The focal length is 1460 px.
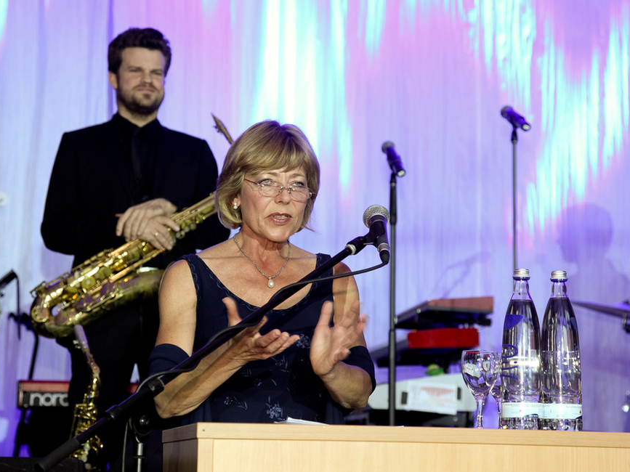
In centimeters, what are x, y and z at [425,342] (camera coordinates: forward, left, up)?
(710, -54, -52)

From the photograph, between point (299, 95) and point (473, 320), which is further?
point (299, 95)

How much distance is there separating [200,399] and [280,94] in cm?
592

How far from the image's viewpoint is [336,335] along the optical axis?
2.85 meters

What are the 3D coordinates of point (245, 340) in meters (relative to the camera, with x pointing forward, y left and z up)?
(2.85, 0.14, -0.21)

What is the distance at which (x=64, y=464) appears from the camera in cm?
334

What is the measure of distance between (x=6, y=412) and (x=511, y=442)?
6.25 meters

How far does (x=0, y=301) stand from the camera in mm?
8360

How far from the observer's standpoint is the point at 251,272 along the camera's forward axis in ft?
13.7

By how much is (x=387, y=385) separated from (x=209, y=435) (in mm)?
4998

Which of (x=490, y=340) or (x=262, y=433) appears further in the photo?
(x=490, y=340)

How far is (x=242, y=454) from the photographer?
2145 mm

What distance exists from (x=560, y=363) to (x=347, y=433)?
776mm

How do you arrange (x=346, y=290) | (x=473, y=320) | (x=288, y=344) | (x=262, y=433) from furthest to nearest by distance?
(x=473, y=320) > (x=346, y=290) > (x=288, y=344) > (x=262, y=433)

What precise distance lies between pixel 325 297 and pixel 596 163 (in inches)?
222

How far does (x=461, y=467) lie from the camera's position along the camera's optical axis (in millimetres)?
2270

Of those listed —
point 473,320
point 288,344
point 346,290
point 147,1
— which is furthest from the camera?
point 147,1

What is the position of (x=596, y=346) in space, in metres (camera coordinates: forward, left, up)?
(9.38, -1.81, -0.72)

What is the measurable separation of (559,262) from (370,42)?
6.21 feet

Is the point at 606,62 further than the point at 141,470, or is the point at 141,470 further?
the point at 606,62

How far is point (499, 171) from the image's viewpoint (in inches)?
373

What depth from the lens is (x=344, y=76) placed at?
942 cm

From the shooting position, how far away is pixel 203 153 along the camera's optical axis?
6983mm
